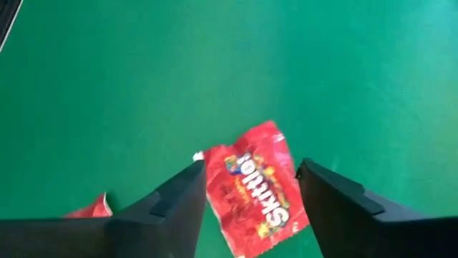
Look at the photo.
<question>Quick one: fingertip distance to the glossy red candy packet near (253, 193)? Give it in cm. Round it.</question>
<answer>7</answer>
